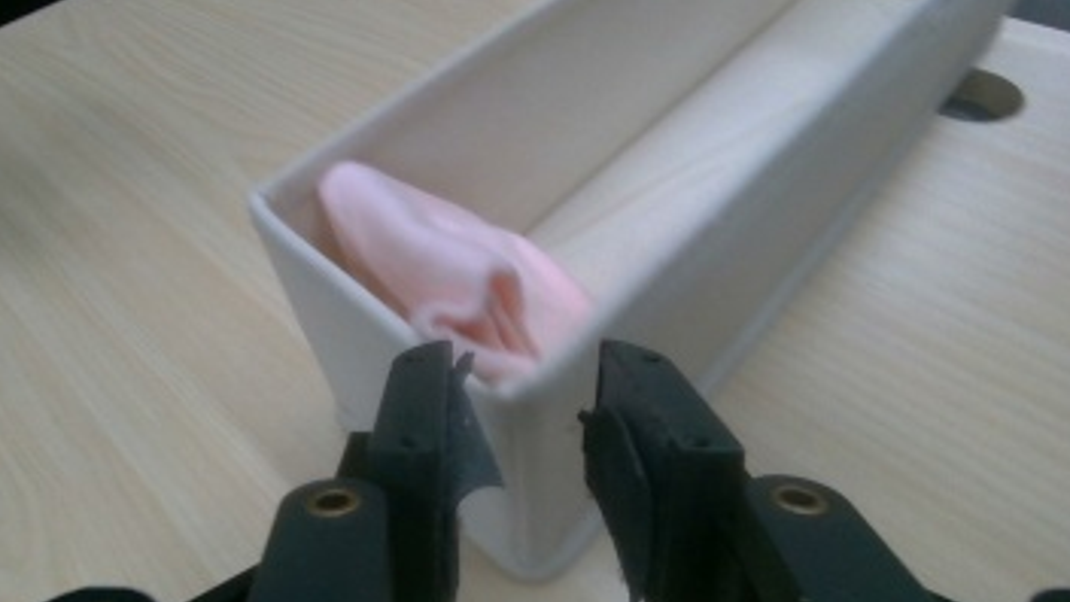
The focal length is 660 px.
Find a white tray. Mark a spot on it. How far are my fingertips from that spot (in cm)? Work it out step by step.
Where the fingertips would meet: pixel (516, 388), depth: about 11.2 cm
White tray: pixel (673, 129), depth: about 32.6 cm
Ahead = object depth - fingertip depth = 32.6 - 11.2 = 21.4 cm
Right of the fingertips: about 9.5 cm
Down from the fingertips: about -11.6 cm
Total distance = sqrt(ahead^2 + right^2 + down^2) = sqrt(21.4^2 + 9.5^2 + (-11.6)^2) = 26.1 cm
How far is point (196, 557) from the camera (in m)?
0.225
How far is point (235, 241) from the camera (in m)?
0.319
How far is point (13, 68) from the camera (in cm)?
44.5
